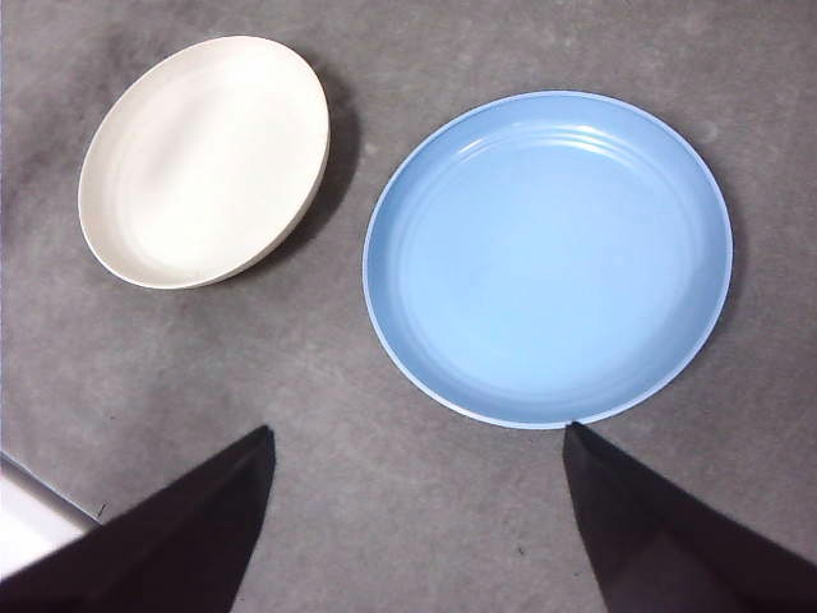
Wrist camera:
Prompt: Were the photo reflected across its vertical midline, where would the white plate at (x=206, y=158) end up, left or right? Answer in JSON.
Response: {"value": "right"}

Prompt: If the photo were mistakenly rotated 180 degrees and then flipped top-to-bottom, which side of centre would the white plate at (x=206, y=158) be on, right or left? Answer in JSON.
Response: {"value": "right"}

